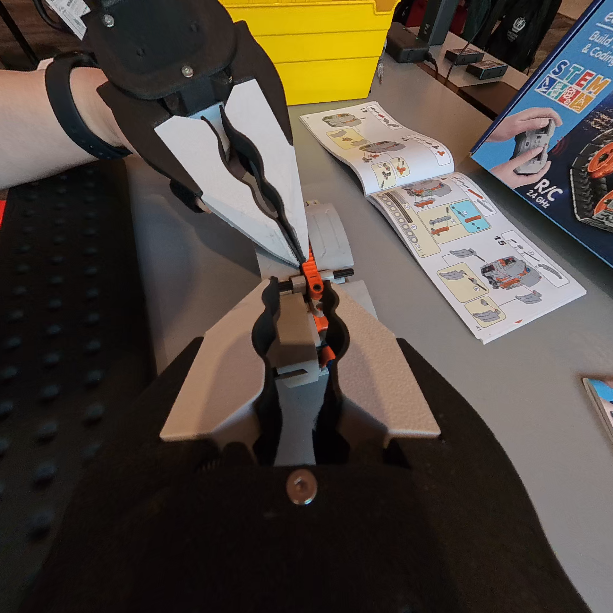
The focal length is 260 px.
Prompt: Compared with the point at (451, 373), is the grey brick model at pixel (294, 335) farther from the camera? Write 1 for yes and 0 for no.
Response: 0

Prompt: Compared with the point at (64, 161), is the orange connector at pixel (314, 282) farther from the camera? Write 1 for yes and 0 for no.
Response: 0

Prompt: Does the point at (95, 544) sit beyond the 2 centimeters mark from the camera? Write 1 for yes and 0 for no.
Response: 1

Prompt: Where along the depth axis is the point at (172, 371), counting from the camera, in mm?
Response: around 81 millimeters

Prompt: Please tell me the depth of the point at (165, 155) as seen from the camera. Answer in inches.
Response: around 5.3 inches

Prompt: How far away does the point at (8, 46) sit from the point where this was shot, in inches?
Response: around 75.6 inches

